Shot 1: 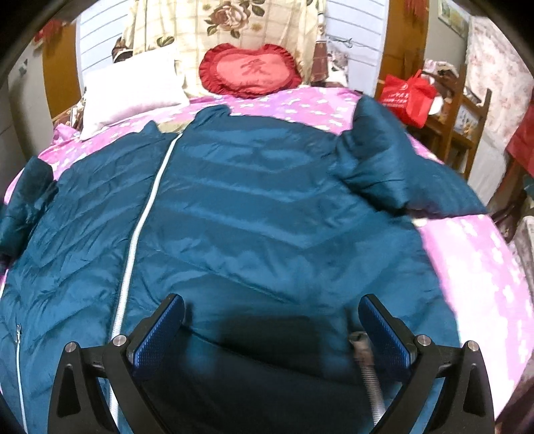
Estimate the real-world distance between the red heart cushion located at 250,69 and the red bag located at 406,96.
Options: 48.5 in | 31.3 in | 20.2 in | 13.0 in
31.3 in
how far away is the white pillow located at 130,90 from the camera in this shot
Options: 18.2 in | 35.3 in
18.2 in
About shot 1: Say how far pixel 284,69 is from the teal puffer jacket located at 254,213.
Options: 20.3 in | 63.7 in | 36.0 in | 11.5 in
36.0 in
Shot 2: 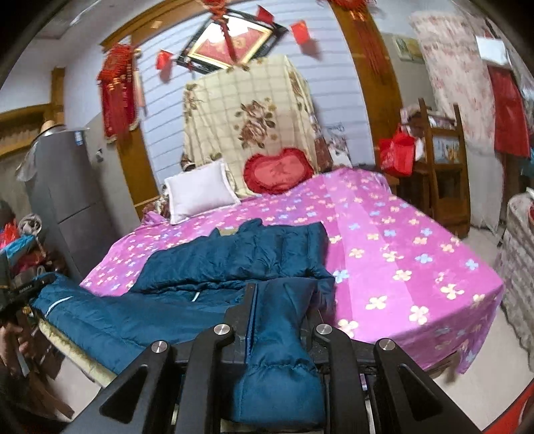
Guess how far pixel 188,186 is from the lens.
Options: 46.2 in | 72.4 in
46.2 in
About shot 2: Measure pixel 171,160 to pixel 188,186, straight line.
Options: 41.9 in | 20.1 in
20.1 in
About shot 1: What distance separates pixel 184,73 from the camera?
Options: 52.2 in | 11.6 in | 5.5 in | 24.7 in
24.7 in
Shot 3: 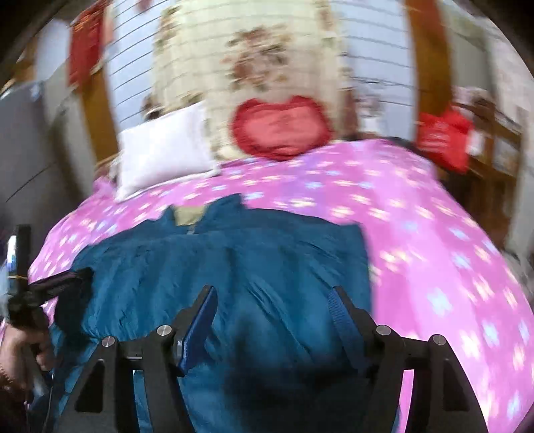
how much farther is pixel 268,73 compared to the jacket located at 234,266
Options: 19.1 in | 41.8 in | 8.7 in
19.1 in
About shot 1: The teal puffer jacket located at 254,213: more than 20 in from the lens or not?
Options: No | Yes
No
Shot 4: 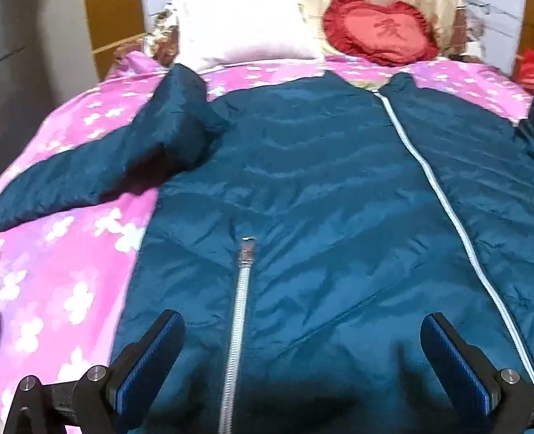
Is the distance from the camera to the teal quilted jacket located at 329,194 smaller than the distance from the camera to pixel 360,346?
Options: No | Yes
No
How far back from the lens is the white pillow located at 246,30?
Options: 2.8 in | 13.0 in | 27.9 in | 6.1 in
27.9 in
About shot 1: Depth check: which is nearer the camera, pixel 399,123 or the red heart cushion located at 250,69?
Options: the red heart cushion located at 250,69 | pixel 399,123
pixel 399,123
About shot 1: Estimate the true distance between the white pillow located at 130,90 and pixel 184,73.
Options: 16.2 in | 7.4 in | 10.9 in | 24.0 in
10.9 in
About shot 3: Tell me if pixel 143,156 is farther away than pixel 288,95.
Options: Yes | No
No
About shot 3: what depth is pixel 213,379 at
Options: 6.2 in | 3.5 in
6.2 in
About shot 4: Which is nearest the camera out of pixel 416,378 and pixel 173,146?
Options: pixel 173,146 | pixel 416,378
pixel 416,378
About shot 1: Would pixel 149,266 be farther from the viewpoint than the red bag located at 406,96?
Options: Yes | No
No
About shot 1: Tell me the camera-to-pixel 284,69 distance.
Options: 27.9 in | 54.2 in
27.9 in
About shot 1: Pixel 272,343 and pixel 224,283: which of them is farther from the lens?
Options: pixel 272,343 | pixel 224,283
pixel 224,283
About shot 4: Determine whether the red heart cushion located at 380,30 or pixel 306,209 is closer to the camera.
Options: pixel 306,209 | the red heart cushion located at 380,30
pixel 306,209
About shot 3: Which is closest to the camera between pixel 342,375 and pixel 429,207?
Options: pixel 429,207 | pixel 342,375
pixel 342,375
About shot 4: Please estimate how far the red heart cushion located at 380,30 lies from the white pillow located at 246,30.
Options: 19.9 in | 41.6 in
19.9 in
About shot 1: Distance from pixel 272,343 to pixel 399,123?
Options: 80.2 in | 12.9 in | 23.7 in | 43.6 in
12.9 in
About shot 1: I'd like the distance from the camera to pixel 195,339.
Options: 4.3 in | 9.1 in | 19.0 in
4.3 in
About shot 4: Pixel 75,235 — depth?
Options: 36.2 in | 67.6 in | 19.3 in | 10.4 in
10.4 in
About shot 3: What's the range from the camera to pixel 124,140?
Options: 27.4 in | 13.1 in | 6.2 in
27.4 in
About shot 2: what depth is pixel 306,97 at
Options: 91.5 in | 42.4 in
42.4 in
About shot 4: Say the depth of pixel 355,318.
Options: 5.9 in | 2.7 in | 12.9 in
5.9 in
